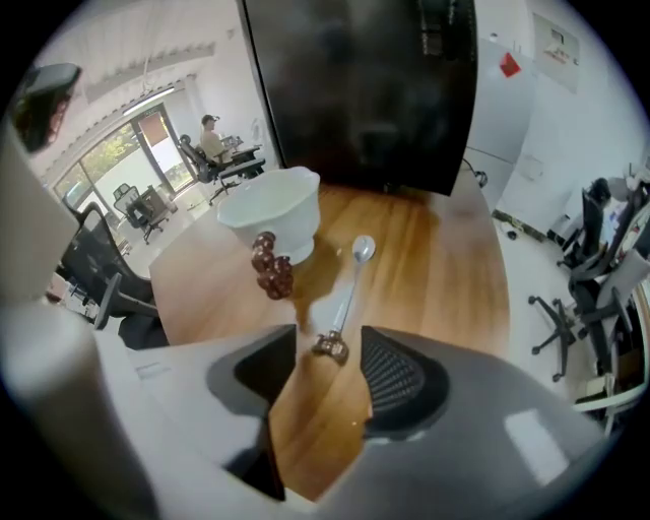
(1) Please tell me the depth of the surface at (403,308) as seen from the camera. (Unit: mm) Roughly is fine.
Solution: Around 133 mm.
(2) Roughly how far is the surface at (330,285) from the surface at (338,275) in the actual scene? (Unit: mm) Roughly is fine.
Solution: Around 15 mm.
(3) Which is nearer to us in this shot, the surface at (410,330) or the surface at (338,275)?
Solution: The surface at (410,330).
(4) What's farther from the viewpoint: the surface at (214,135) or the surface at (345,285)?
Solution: The surface at (214,135).
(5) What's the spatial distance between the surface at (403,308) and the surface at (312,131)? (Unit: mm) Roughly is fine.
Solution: Around 310 mm.
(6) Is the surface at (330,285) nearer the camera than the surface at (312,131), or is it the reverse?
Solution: The surface at (330,285).
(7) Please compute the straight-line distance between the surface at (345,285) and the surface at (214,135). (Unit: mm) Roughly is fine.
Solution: Around 2852 mm.
